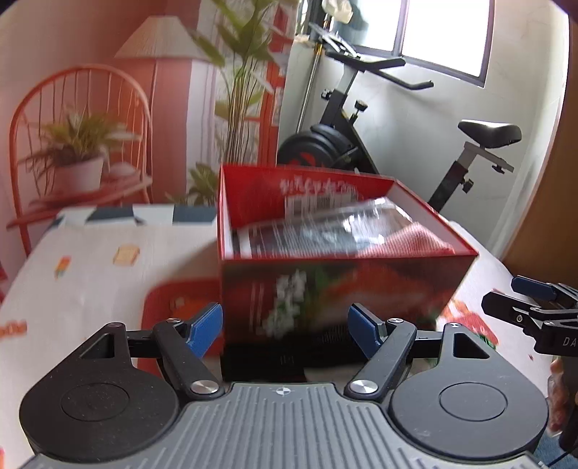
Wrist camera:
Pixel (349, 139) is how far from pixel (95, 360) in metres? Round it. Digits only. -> 1.18
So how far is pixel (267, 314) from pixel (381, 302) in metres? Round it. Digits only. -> 0.13
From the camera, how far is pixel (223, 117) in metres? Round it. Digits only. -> 0.78
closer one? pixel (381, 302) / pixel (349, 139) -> pixel (381, 302)
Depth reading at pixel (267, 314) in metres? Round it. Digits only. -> 0.26
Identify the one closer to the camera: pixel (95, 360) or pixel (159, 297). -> pixel (95, 360)
